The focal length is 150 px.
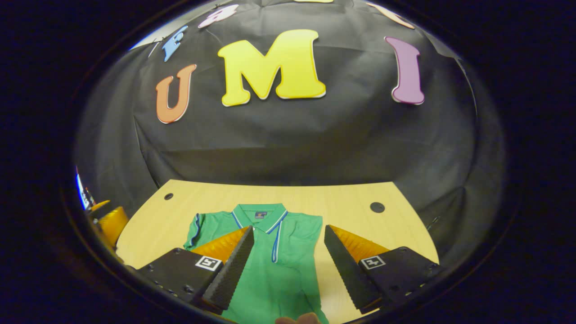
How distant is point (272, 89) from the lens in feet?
1.205

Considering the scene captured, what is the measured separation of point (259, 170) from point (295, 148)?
0.547 feet

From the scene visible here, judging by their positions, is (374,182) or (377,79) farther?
(374,182)

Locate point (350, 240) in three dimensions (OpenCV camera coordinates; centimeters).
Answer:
(5.3, 7.3, 10.1)

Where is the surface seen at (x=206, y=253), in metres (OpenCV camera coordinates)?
(-0.063, 0.076, 0.076)

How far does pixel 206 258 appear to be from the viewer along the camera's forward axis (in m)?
0.063

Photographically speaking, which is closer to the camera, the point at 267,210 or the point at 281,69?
the point at 281,69

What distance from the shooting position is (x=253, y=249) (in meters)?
0.294

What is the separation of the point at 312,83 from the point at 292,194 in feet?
1.360

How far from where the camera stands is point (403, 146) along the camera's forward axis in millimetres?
402

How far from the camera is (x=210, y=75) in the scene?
358 mm

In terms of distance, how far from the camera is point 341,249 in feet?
0.303

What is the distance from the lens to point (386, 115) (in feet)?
1.164

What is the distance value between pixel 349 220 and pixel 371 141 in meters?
0.293

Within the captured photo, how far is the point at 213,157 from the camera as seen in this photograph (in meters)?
0.510

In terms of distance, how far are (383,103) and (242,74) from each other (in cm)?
44.9

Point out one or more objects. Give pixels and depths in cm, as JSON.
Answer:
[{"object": "wooden table", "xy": [351, 202], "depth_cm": 44.0}]

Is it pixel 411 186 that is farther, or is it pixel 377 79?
pixel 411 186
